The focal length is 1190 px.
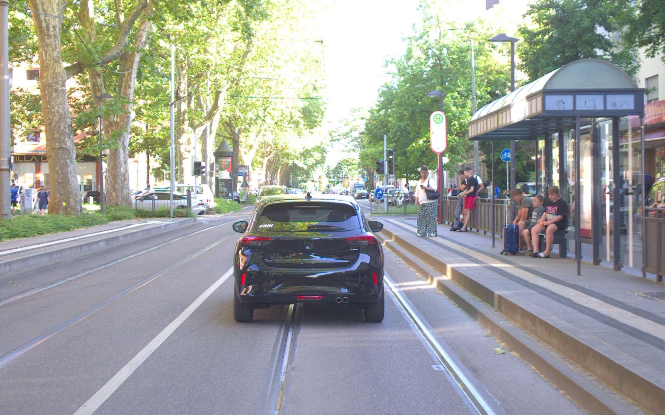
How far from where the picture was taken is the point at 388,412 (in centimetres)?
808

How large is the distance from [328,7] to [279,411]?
214 feet

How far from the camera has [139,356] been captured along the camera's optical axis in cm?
1062

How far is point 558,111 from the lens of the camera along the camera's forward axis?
1605cm

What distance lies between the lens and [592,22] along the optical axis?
41436mm

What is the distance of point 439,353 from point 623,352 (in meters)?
2.71

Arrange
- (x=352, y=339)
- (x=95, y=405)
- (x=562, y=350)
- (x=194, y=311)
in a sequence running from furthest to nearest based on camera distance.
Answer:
(x=194, y=311)
(x=352, y=339)
(x=562, y=350)
(x=95, y=405)

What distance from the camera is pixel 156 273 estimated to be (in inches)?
841

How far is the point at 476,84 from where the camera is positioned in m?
76.1

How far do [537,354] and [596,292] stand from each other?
3.59 m

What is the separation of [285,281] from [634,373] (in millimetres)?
5449

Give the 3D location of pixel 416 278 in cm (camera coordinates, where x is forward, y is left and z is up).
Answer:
(1959, -143, -124)

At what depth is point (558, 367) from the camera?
919 cm

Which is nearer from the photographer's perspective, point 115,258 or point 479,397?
point 479,397

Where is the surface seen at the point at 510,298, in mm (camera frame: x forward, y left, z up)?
(12852, -1952, -1023)

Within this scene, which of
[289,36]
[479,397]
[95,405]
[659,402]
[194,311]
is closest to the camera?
[659,402]

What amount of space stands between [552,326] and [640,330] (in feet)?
2.69

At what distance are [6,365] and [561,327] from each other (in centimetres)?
490

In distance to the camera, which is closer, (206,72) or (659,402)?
(659,402)

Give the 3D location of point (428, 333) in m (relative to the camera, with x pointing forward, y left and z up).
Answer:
(12.62, -1.04, -1.37)

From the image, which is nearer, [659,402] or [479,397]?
[659,402]

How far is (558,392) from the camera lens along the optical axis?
8.76 metres

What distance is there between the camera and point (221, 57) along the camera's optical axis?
234 ft
